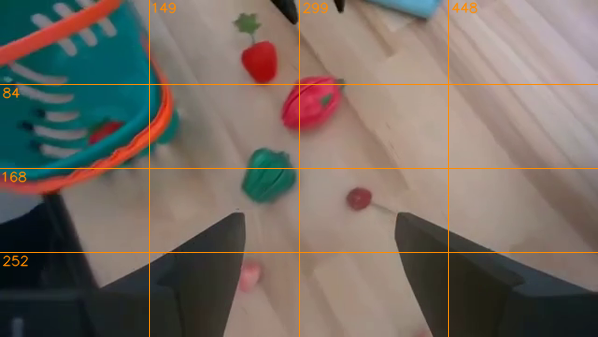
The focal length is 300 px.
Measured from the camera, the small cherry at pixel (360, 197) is 0.309 m away.
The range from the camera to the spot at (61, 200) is 0.337 m.
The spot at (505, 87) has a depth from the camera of 0.343 m.
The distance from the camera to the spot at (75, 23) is 0.242 m.
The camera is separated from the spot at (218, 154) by 0.341 m.
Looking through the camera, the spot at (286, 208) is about 0.325 m away.
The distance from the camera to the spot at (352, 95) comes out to 0.349 m.
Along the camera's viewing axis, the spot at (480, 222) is 0.314 m out.
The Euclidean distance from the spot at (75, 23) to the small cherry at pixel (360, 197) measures 0.292 m.
